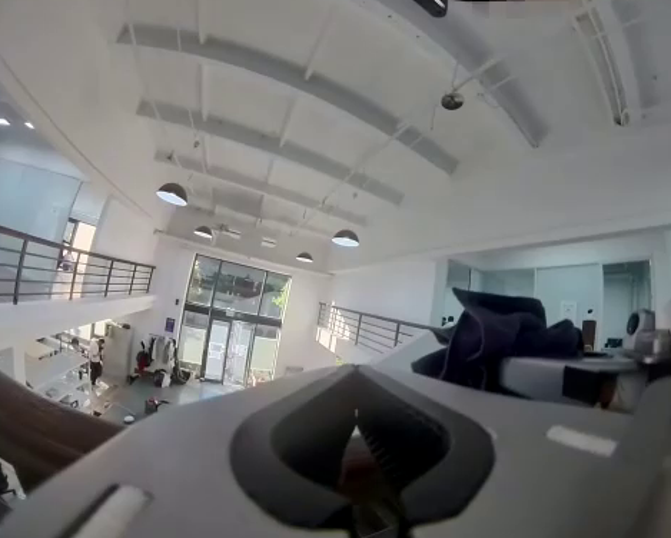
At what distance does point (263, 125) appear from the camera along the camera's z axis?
98.30 inches

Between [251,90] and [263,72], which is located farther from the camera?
[251,90]

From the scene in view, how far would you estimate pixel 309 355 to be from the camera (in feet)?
18.757

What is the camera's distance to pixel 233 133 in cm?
254.2

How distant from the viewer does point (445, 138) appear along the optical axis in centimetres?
214.5

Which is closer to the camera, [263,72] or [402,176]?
[263,72]

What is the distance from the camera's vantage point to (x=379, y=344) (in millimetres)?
3426

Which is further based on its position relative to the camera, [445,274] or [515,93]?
[445,274]

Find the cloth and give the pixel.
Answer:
(495, 329)

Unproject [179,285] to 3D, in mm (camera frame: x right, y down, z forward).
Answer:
(-3957, 433, 4912)

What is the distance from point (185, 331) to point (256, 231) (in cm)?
322.8

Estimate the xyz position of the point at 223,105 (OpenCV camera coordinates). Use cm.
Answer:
(-144.7, -204.1, 218.4)

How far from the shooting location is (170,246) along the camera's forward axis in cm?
481.7

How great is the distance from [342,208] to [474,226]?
261.8 cm

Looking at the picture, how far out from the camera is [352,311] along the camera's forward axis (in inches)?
169.04

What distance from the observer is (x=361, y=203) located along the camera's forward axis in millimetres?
3965

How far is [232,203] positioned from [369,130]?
3.606 metres

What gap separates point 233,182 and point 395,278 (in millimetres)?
3306
